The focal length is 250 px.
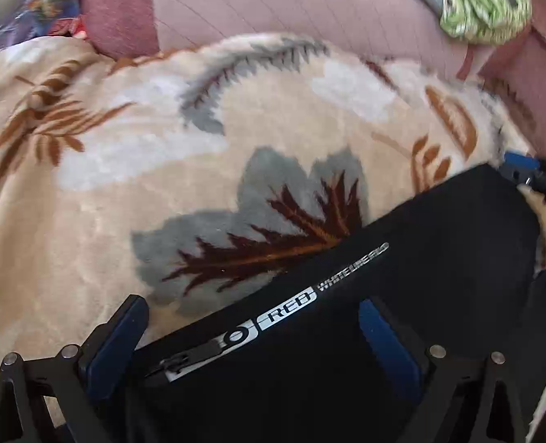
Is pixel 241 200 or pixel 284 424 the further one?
pixel 241 200

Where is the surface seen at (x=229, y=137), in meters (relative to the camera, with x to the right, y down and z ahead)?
(-0.028, -0.055, 0.154)

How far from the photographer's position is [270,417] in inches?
3.42

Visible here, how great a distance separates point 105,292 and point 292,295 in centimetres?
9.2

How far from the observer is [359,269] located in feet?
0.423

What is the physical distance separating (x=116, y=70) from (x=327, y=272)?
260mm

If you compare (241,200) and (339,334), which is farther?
(241,200)

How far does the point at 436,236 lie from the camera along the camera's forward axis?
15.0cm

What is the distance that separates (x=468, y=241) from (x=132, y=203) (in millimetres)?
240

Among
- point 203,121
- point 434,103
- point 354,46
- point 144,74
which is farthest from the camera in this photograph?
point 354,46

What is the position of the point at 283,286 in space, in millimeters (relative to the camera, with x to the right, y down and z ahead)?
(5, 31, 118)

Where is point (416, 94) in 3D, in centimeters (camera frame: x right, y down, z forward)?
(19.1, -16.4, 25.7)

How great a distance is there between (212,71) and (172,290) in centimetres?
18.3

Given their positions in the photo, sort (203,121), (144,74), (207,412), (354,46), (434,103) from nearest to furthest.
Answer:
(207,412), (203,121), (144,74), (434,103), (354,46)

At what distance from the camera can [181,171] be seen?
137 millimetres

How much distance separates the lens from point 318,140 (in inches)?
6.58

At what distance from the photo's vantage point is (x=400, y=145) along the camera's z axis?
18.9 cm

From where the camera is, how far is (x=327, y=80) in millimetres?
209

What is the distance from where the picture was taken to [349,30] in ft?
0.881

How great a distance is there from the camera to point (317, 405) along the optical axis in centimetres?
9.3

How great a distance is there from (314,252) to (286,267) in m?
0.018

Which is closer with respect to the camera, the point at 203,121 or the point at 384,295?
the point at 384,295

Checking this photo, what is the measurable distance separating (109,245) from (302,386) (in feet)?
0.385
